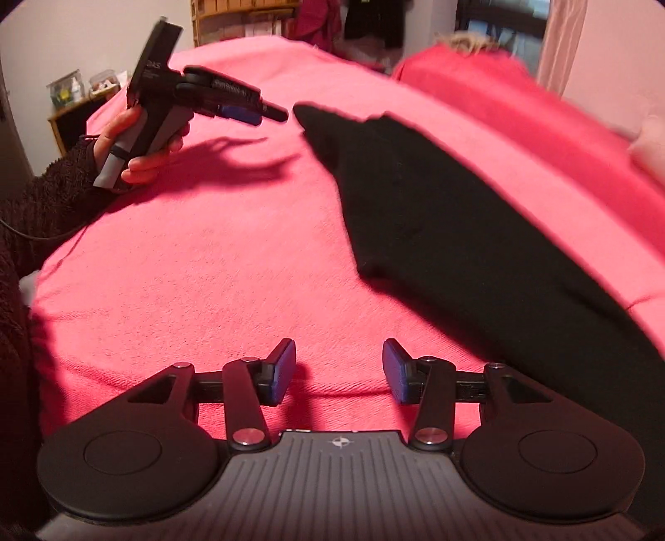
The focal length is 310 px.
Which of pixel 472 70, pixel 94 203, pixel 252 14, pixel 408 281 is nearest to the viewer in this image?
pixel 408 281

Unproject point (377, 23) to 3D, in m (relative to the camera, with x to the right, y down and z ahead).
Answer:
(0.267, -1.695, 1.617)

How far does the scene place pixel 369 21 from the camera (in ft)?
5.29

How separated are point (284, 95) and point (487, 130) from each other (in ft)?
1.28

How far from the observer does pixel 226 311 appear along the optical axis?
201mm

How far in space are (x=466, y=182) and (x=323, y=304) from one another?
0.21 meters

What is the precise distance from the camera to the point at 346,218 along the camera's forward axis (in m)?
0.26

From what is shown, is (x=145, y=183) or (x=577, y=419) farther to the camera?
(x=145, y=183)

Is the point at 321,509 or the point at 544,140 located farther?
the point at 544,140

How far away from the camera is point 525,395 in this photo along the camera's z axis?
0.234 ft

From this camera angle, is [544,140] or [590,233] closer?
[590,233]

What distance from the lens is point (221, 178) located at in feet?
1.04

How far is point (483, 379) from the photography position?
8.3cm

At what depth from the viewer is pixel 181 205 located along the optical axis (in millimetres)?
284

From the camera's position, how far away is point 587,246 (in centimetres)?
25.7

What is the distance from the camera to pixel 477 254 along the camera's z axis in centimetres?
23.3

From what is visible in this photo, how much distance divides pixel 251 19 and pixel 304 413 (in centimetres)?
207.9

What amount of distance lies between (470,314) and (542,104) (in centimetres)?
108.0

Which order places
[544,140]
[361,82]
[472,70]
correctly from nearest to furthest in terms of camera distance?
[361,82] < [544,140] < [472,70]

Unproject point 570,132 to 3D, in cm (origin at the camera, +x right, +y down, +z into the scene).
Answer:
(68.1, -41.1, 65.4)

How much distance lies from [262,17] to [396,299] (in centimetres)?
202.3

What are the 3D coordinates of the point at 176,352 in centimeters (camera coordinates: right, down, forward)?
(-10.4, 5.1, 17.6)
